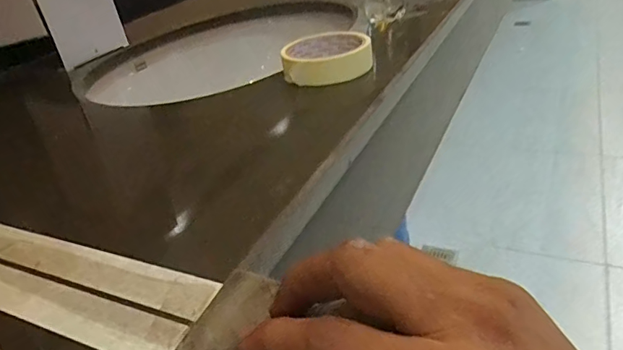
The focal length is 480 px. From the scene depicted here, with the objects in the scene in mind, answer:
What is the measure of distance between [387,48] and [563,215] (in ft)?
3.688

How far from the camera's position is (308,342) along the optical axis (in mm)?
162

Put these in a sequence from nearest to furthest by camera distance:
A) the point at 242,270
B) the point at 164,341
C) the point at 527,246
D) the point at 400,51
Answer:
the point at 164,341 → the point at 242,270 → the point at 400,51 → the point at 527,246

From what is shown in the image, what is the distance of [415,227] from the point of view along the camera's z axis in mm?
1487

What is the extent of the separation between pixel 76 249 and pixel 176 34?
58.5 centimetres

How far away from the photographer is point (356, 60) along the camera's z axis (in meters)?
0.460

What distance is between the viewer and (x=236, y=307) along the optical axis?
0.218 m

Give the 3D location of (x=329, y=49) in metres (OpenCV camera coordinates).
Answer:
(0.019, -0.136, 0.518)

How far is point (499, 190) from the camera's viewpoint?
1.540 m

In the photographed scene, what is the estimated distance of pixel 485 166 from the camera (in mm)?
1618

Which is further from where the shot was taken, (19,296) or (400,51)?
(400,51)

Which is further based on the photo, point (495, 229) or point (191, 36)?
point (495, 229)

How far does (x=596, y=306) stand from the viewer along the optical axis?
1.171 m

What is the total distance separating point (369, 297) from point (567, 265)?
1.285m

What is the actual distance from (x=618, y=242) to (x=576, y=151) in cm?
42.5

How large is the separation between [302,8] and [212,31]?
156mm

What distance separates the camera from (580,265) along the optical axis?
1249 millimetres

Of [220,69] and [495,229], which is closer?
[220,69]

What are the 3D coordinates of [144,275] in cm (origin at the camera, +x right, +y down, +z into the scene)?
(-8.7, 5.2, 24.9)

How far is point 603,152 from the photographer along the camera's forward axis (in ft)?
5.732

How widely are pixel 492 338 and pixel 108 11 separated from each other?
69.1cm

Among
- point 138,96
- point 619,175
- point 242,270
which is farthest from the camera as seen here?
point 619,175

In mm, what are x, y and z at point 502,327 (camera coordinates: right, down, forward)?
(64, 51, 159)
